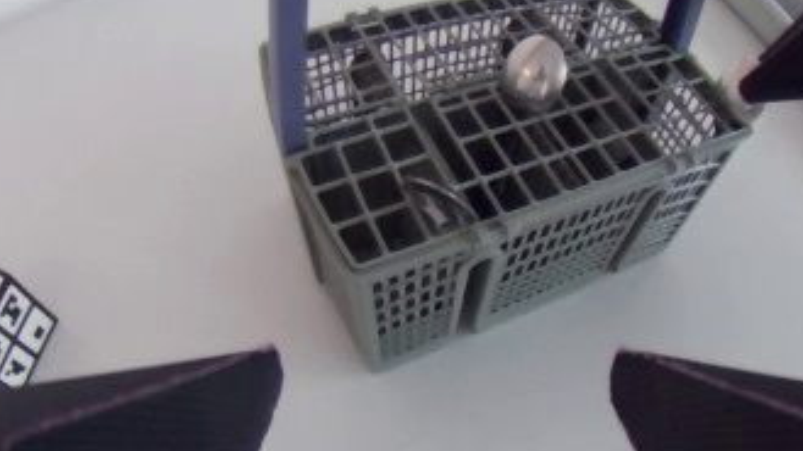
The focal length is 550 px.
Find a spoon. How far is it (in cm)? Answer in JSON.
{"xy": [538, 64], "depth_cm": 23.1}
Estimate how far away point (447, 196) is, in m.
0.215
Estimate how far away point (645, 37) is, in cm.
29.0
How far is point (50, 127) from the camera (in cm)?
38.1
